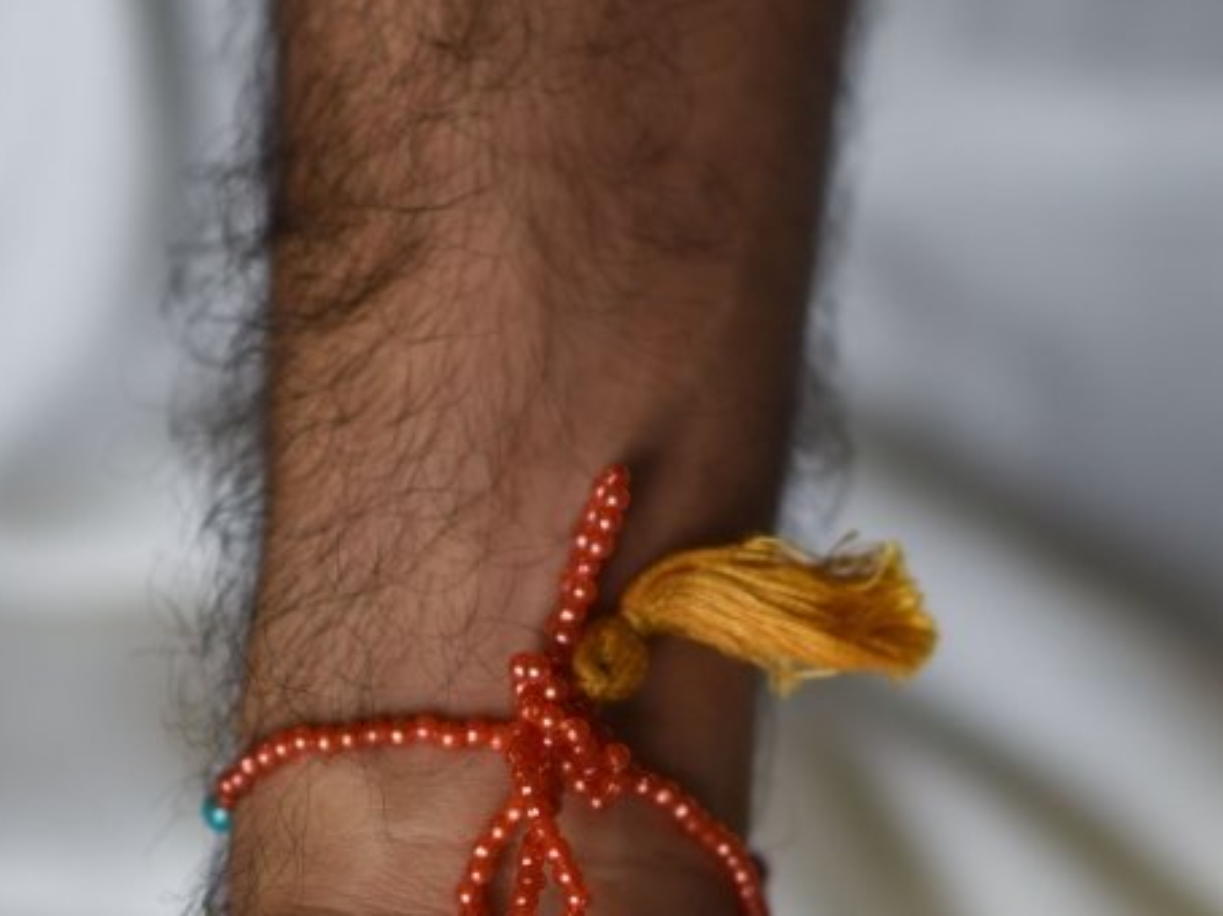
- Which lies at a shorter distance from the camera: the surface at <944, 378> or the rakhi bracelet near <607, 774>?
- The rakhi bracelet near <607, 774>.
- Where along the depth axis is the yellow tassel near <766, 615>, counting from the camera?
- 21.9 inches.
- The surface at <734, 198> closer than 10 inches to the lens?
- No.
